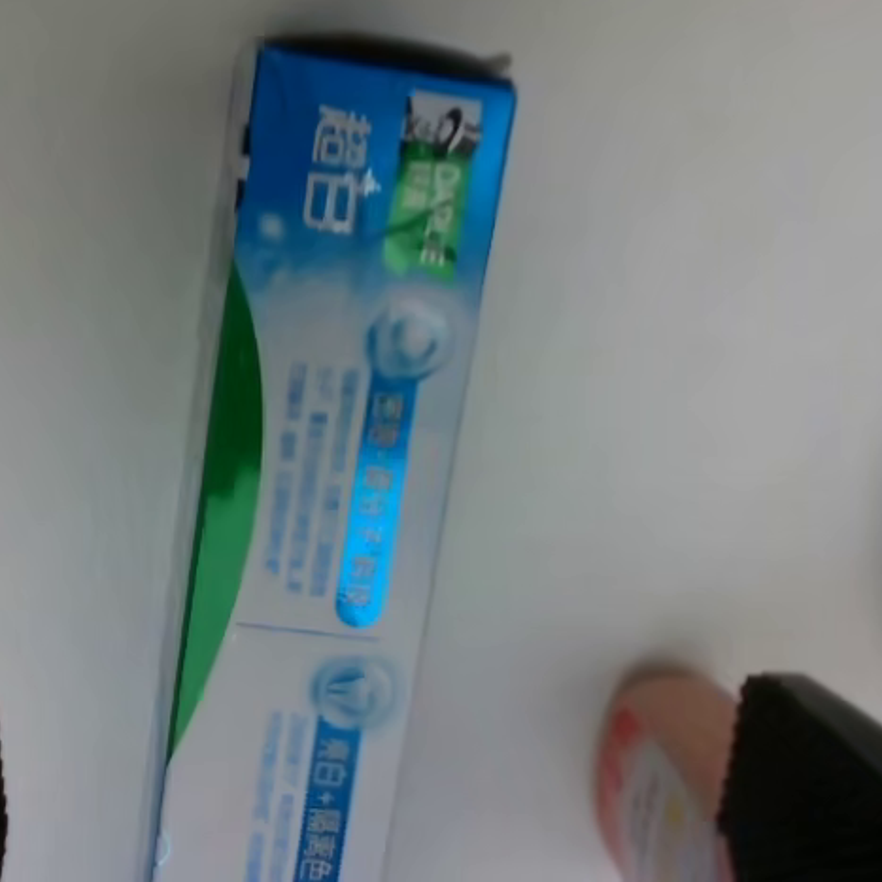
In the wrist image, what vertical offset does the pink pump bottle located at (656,769) have from the end effector's pointing axis? Measure in cm. -> down: 9
What lateral offset separates the pink pump bottle located at (656,769) from the gripper's fingertips? Measure in cm. -> right: 7
How far is the blue-green toothpaste box located at (344,465) from my fingertips? Measure in cm. Just the number. -> 9
